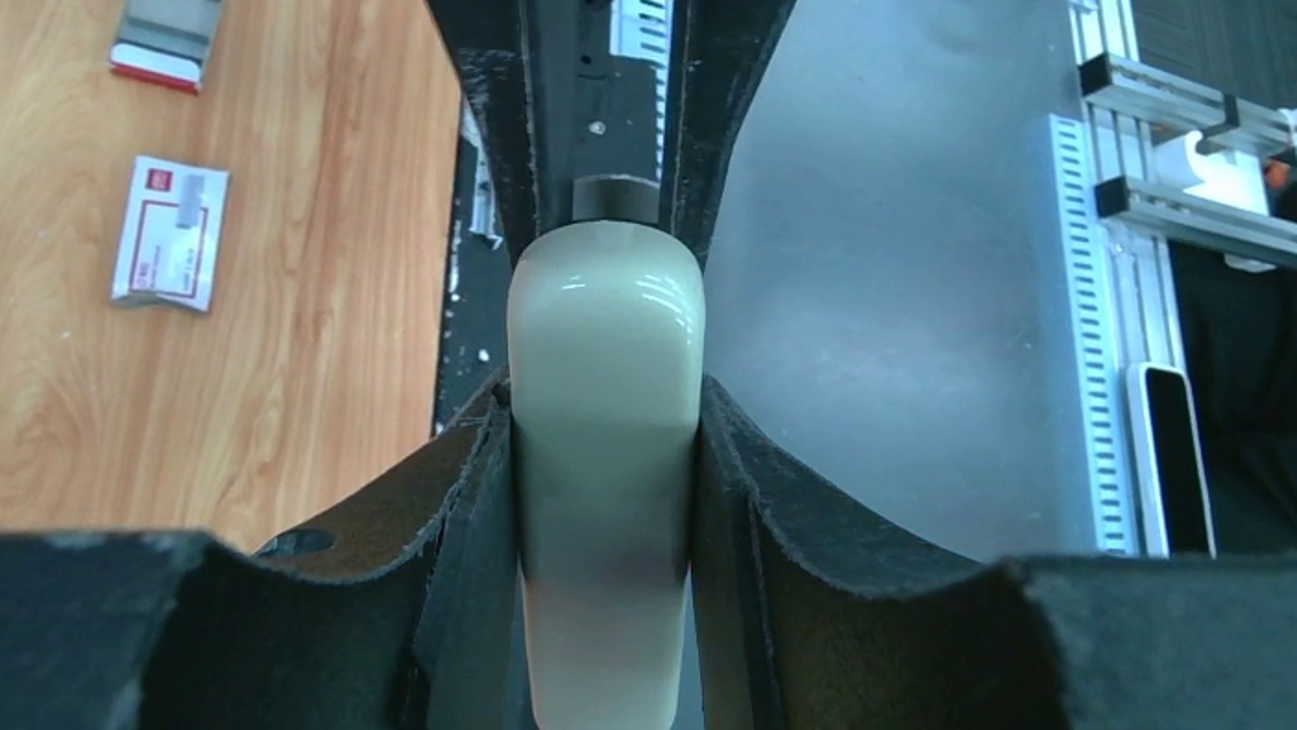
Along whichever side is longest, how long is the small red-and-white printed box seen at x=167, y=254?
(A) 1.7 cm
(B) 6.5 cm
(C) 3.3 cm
B
